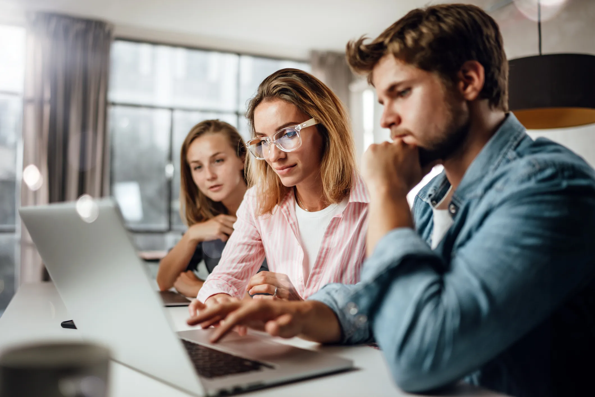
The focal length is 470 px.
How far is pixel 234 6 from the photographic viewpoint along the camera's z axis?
4410mm

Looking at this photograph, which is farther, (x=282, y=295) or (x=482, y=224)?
(x=282, y=295)

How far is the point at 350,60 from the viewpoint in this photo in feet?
3.09

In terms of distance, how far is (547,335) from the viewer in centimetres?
69

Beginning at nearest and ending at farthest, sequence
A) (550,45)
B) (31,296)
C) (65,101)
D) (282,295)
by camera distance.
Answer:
(282,295) → (31,296) → (550,45) → (65,101)

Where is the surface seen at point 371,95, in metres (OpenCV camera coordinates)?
(0.95, -1.31, 6.00)

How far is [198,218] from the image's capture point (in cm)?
217

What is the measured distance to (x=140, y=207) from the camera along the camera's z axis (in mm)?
5082

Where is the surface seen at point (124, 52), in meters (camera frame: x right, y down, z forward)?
(-1.84, -1.55, 5.04)

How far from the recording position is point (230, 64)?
17.9ft

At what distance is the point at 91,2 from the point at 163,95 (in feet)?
3.71

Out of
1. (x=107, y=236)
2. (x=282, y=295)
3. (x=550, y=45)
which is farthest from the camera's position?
(x=550, y=45)

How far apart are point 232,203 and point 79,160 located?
3.22 meters

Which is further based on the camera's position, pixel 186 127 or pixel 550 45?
pixel 186 127

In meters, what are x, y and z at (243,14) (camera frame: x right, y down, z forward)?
(-0.52, -1.79, 4.59)

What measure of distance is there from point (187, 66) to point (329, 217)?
4337mm

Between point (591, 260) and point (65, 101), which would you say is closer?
point (591, 260)

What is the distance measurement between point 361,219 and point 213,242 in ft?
2.53

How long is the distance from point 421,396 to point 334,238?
81 centimetres

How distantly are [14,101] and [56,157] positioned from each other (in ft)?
2.49

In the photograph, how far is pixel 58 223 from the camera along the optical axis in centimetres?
67

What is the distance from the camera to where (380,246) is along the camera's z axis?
2.14 ft

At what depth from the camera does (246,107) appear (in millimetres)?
1665
